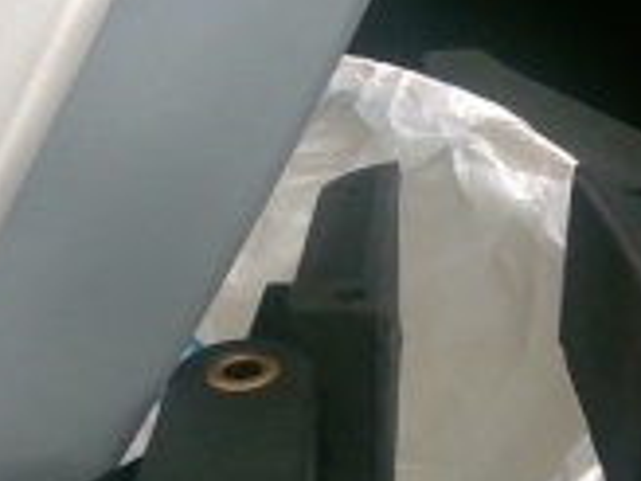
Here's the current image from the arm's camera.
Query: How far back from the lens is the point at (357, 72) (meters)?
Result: Around 0.28 m
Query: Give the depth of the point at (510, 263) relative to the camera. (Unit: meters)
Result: Around 0.24 m
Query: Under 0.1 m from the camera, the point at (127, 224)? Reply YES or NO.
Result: YES
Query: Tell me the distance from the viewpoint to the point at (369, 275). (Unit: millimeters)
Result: Around 82 mm
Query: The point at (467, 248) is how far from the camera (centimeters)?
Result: Around 25 cm
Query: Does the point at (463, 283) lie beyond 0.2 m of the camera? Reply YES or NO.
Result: YES
